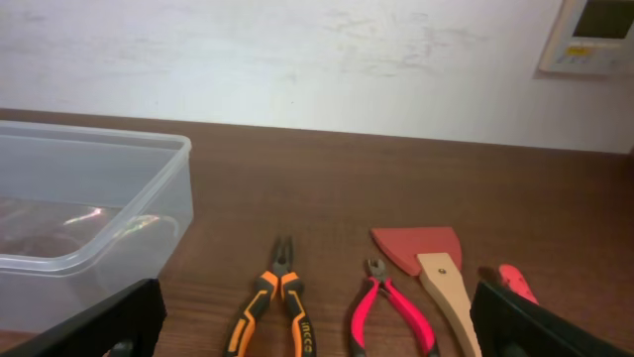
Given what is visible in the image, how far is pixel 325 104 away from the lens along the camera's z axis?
1.988 feet

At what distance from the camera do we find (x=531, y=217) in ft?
1.380

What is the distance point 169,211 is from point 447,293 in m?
0.268

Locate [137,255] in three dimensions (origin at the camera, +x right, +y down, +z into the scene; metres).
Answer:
(-0.146, 0.064, 0.263)

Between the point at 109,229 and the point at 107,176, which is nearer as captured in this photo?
the point at 109,229

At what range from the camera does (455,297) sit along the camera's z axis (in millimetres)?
284

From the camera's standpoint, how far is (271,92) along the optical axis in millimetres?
604

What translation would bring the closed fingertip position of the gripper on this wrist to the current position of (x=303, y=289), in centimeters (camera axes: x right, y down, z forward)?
(-0.9, 6.8, 20.0)

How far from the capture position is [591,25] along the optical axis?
492 millimetres

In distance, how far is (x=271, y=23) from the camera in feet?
1.771

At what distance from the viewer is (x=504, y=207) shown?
0.438 m

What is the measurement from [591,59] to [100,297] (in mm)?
726

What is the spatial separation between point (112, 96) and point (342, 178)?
19.53 inches

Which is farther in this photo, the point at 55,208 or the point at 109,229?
the point at 55,208

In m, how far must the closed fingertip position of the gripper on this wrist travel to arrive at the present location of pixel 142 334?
0.047

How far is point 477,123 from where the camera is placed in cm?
60.0

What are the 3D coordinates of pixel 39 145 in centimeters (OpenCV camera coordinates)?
(-31.9, -3.7, 37.0)

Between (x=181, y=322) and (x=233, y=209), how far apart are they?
0.520 feet

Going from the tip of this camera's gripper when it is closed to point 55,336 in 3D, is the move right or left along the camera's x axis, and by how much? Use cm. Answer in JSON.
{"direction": "left", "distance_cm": 4.9}

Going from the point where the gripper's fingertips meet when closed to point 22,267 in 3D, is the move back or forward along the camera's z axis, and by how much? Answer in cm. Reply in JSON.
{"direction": "forward", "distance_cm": 10.0}

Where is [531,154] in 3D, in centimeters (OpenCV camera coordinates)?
(40.1, -4.3, 58.8)

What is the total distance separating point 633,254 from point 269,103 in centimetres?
56.6

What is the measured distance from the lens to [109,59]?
1.963ft

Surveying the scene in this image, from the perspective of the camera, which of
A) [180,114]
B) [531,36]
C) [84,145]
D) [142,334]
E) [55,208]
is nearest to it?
[142,334]

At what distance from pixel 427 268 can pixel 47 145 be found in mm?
442

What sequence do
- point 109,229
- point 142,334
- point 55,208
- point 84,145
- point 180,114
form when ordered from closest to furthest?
point 142,334 < point 109,229 < point 84,145 < point 55,208 < point 180,114

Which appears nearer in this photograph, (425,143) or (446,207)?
(446,207)
